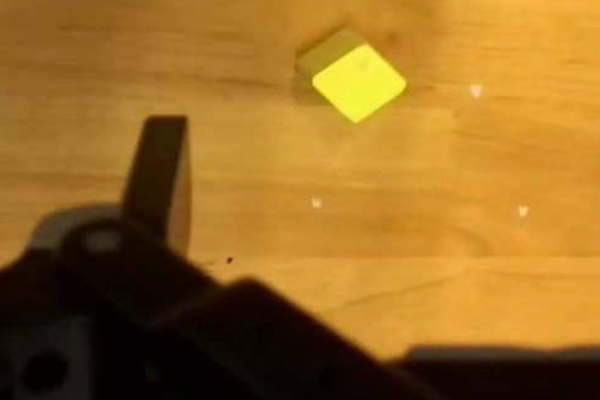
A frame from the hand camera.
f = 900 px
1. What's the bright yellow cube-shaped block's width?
0.037 meters.
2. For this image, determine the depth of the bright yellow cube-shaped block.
0.374 meters.
